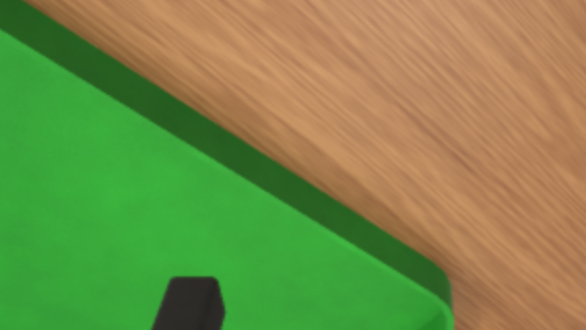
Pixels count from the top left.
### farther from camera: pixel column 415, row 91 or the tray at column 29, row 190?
The tray at column 29, row 190

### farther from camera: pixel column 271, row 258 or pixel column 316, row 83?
Pixel column 271, row 258

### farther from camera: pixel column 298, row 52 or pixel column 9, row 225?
Pixel column 9, row 225

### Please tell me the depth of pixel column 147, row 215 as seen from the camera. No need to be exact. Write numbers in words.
Two hundred sixty-five millimetres

